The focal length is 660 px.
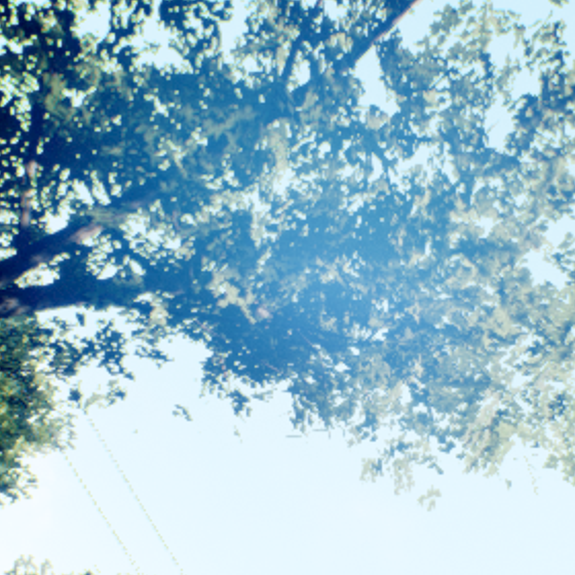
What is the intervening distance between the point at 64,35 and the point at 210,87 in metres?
1.43

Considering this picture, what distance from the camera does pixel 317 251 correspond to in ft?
44.2

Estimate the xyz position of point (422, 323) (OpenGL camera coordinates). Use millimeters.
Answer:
(2441, -678, -11359)

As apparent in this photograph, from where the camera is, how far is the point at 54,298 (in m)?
10.7

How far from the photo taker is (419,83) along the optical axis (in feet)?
35.0

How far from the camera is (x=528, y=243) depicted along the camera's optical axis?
8128 millimetres

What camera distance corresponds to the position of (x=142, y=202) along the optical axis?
34.4ft

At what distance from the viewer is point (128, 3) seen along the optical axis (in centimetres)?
851

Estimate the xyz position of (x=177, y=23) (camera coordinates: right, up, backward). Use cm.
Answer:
(-128, 326, -914)

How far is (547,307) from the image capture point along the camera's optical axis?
1095 centimetres

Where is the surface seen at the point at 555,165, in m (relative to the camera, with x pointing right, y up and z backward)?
(4.39, 1.93, -10.41)

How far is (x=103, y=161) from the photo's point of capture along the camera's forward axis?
989 cm

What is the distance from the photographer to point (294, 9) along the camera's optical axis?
10111mm
